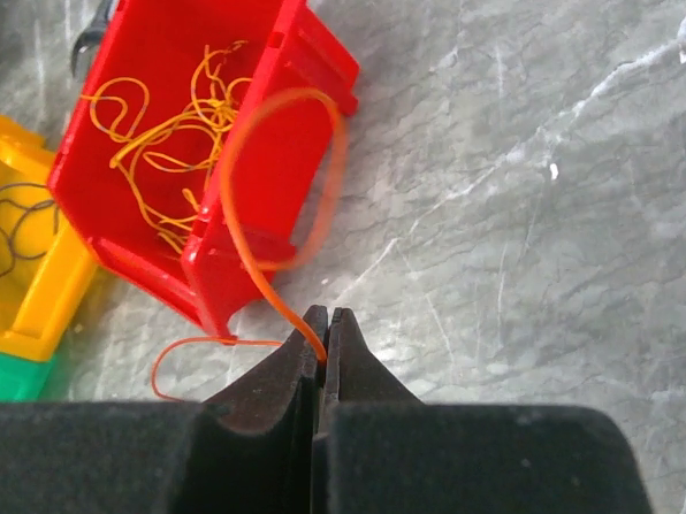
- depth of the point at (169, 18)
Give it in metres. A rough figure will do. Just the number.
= 0.28
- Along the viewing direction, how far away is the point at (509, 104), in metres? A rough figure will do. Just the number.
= 0.25
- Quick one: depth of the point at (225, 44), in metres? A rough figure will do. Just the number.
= 0.30
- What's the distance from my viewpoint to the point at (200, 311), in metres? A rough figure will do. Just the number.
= 0.24
